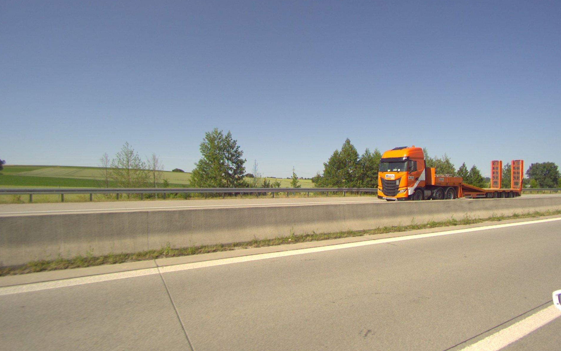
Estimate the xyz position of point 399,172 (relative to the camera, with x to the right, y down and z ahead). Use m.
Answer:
(8.57, -0.18, 20.94)

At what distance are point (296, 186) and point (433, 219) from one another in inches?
777

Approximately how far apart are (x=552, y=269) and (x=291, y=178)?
79.7ft

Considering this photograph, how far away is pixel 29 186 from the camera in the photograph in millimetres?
15697

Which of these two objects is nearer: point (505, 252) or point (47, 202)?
point (505, 252)

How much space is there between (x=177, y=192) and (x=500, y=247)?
2042cm

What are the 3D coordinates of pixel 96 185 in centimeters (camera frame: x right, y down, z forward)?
(-1297, 65, 2075)

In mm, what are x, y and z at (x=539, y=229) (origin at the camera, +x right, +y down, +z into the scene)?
(8045, 1601, 8963)

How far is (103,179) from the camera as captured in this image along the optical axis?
21.6 m

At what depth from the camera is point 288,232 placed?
22.8 ft

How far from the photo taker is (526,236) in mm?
7771

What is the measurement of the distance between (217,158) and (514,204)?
19.6 metres

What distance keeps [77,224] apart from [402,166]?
21.6 metres

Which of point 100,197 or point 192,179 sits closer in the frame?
point 100,197

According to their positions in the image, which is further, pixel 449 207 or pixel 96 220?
pixel 449 207

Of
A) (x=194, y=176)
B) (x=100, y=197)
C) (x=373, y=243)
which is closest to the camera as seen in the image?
(x=373, y=243)

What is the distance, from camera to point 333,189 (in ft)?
98.0

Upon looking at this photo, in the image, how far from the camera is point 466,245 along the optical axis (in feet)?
21.4

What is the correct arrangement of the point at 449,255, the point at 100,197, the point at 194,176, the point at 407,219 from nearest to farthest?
the point at 449,255, the point at 407,219, the point at 100,197, the point at 194,176

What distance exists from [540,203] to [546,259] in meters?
12.2

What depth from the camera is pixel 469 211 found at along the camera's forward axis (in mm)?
11267

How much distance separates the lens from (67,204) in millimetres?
14003

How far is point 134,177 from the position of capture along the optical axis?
21.1 meters
